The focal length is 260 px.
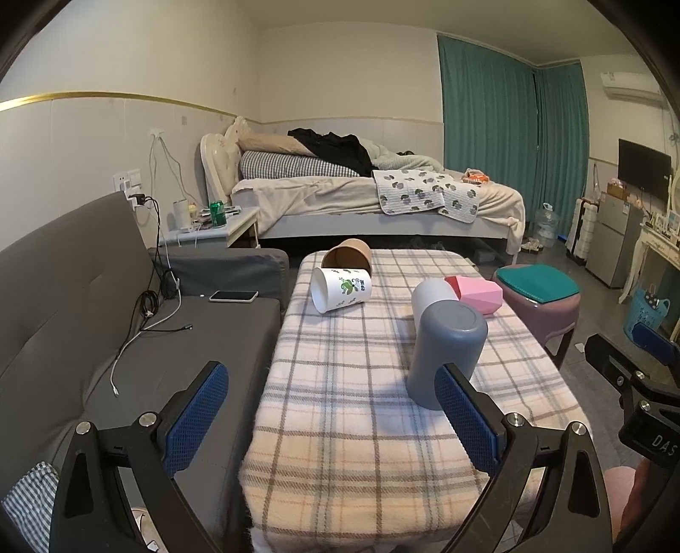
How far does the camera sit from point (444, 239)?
1.794 meters

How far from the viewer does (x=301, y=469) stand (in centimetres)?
19.5

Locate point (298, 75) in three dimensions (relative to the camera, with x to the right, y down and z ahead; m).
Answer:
(-0.357, -2.438, 2.194)

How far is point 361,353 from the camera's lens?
0.330 meters

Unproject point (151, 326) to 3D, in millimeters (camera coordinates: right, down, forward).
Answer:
(-581, 116, 706)

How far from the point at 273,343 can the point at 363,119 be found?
2.763 m

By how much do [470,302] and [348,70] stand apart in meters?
3.098

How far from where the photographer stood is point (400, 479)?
0.180 metres

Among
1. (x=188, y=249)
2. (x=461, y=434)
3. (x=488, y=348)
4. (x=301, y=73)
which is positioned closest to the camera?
(x=461, y=434)

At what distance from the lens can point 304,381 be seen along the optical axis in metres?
0.291

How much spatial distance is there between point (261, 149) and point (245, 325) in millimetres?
1455

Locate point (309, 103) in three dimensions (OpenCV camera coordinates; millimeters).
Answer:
(-230, -2103, 2376)

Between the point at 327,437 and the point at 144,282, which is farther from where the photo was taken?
the point at 144,282

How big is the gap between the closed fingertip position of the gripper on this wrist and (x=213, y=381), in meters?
0.060

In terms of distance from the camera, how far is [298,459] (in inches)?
8.04

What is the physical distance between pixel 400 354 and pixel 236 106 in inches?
94.41

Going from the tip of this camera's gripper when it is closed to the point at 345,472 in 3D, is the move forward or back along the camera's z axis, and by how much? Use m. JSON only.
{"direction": "forward", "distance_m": 0.060}

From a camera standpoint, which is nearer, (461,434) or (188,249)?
(461,434)

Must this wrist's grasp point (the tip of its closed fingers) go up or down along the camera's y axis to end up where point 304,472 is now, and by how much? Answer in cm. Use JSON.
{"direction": "down", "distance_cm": 12.6}

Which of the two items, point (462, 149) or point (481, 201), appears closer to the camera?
point (481, 201)

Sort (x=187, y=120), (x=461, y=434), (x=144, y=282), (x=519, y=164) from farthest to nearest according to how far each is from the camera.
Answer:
(x=519, y=164) > (x=187, y=120) > (x=144, y=282) > (x=461, y=434)

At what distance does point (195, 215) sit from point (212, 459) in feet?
3.966

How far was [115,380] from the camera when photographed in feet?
1.626

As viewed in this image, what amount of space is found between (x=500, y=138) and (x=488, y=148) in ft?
0.850

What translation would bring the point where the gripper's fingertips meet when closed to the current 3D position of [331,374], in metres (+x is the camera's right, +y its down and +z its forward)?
(0.002, 0.064, 0.169)

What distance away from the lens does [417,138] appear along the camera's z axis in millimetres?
2547

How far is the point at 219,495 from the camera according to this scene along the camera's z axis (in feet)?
1.016
